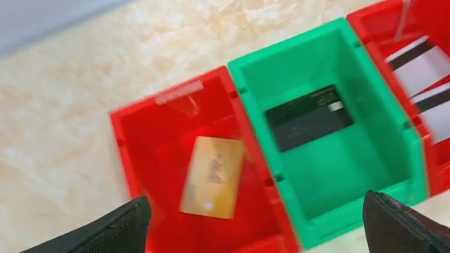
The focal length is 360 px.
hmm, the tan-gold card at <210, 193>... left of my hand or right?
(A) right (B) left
B
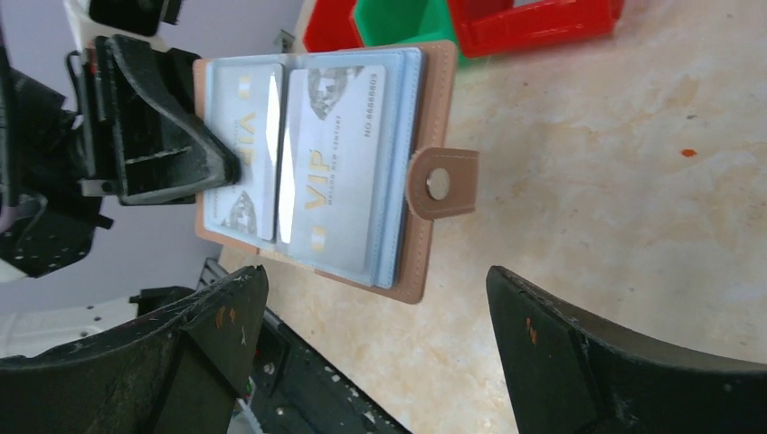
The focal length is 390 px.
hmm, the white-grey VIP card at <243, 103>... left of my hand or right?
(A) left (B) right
A
